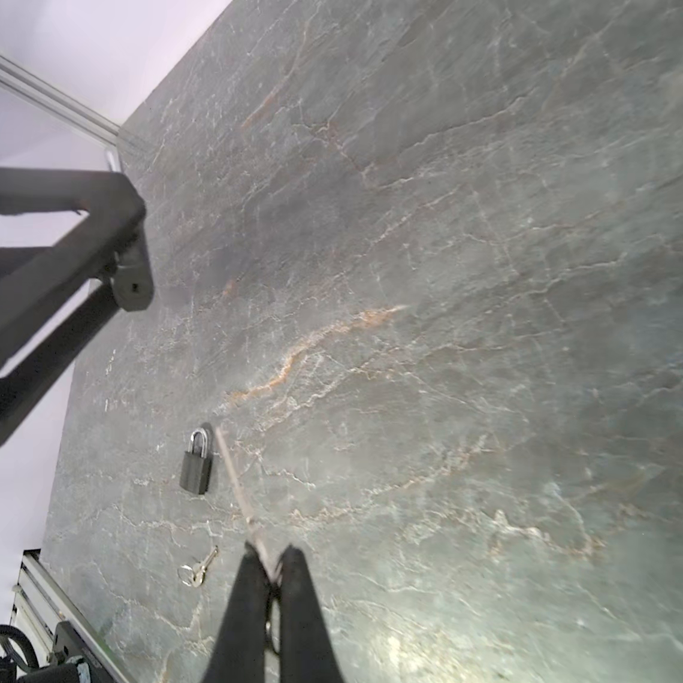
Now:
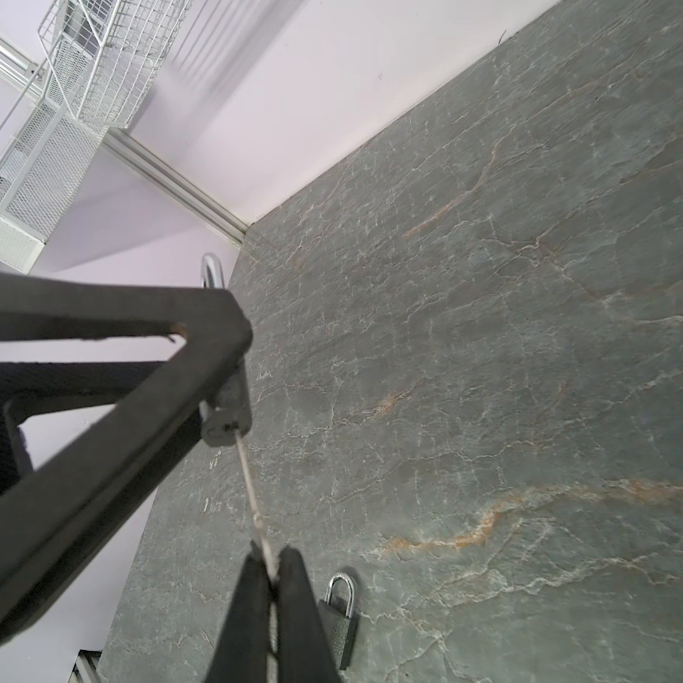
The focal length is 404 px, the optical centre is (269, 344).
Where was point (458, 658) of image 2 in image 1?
[268, 463]
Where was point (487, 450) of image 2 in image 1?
[289, 310]
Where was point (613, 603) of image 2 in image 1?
[349, 398]
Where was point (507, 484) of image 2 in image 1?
[299, 333]
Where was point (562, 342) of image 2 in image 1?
[337, 212]
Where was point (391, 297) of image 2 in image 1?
[231, 189]
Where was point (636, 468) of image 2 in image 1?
[369, 302]
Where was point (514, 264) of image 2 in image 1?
[313, 146]
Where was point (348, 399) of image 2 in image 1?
[203, 289]
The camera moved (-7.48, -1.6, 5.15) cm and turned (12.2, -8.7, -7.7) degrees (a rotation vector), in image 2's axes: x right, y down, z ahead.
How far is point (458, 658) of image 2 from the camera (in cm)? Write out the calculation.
Same point in image 1: (268, 463)
Lens distortion: small, but non-square pixels can throw off triangulation
Estimated depth ≈ 22.0 cm
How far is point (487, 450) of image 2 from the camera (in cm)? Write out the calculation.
Same point in image 1: (289, 310)
Lens distortion: small
Without the rotation = (289, 310) rotated by (-12.2, 8.7, 7.7) degrees = (350, 404)
Parallax in x = 350 - 487 = -137 px
Pixels from centre = 350 - 269 = 81 px
Depth = (focal length * move right - pixels from centre * move ahead) / parallax = (404 * (-7.48) - 81 * 5.15) / (-137) = (-3021.92 - 417.15) / (-137) = -3439.07 / (-137) = 25.1 cm
